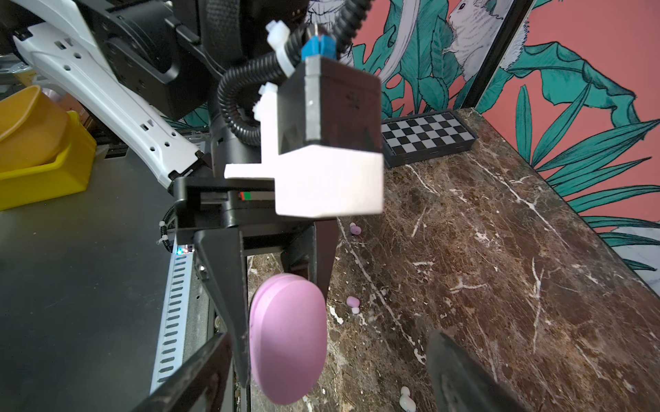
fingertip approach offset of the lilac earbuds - 21cm
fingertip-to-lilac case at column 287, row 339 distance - 3cm
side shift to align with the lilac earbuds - right 4cm
